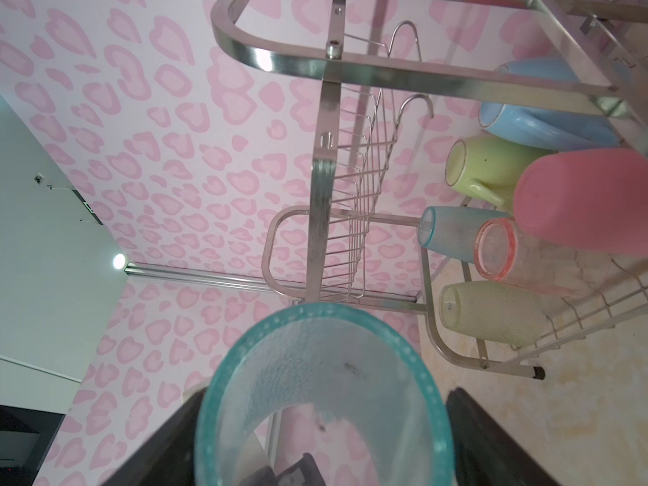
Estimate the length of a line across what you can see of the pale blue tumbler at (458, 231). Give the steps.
Actual size ≈ 6.9 cm
Endpoints: (451, 256), (467, 207)
Size in pixels = √((467 - 451)² + (256 - 207)²) = 52 px
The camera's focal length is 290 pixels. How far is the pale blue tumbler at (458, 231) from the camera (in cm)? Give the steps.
Depth = focal length × actual size / size in pixels = 290 × 6.9 / 52 = 38.5 cm
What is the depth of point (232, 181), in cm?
63.7
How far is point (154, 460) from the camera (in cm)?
6.6
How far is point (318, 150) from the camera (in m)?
0.14
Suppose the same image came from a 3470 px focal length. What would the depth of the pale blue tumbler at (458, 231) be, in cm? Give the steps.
Depth = focal length × actual size / size in pixels = 3470 × 6.9 / 52 = 460.4 cm
